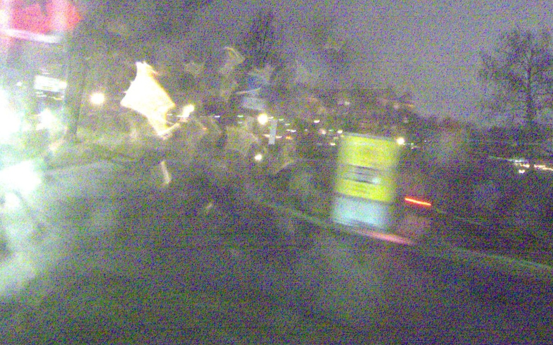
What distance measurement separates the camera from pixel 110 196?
8.40 metres

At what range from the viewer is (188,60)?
39.5 m

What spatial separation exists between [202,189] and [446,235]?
16.9 ft

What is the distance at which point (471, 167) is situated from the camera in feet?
33.6

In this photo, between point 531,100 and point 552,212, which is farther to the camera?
point 531,100

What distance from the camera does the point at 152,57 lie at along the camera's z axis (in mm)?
27259

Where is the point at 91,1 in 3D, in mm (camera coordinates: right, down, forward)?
(-7061, -6356, 18224)

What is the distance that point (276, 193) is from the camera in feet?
35.2

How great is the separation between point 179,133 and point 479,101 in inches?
964

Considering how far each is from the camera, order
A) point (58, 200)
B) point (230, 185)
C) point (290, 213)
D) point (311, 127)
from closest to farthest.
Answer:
point (58, 200), point (290, 213), point (230, 185), point (311, 127)

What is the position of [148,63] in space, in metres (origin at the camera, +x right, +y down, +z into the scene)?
(-7.31, -6.08, 27.11)

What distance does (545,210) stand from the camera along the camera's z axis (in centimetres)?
814

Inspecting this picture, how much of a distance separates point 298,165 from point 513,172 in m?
11.0

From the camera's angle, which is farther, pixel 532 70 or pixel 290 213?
pixel 532 70

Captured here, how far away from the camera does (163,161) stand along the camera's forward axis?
1500 centimetres

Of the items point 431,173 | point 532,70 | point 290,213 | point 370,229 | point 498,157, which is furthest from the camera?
point 532,70

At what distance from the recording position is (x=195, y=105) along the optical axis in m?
40.3

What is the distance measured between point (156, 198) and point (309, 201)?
3.19 meters

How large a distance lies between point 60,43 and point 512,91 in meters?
32.0

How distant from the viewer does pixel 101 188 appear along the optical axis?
8841 mm

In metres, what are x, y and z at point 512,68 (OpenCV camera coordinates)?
(17.04, -7.24, 31.47)

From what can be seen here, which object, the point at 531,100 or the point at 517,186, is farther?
the point at 531,100

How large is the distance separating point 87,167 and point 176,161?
3796 mm
